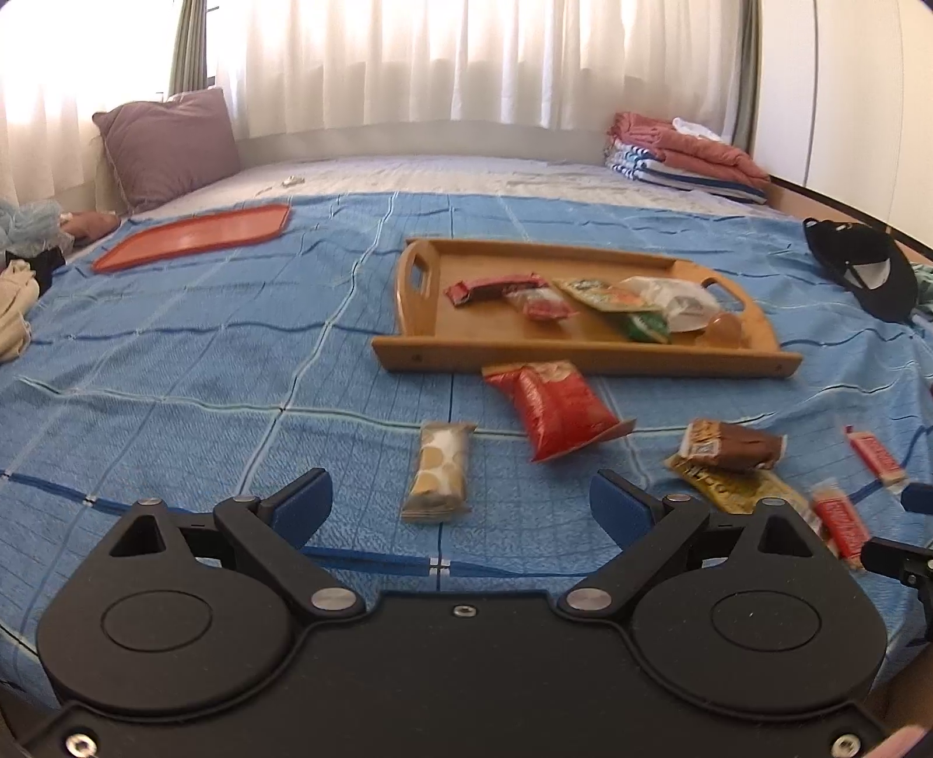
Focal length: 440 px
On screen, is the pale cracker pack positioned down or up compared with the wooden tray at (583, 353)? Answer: Down
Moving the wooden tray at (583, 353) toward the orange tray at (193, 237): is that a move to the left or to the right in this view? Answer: Left
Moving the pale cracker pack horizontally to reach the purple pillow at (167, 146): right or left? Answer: Left
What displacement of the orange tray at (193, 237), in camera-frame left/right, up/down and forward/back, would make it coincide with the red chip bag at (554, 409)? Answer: 0.522 m right / 0.249 m down / 0.389 m back
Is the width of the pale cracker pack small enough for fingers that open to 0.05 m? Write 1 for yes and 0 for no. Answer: 1
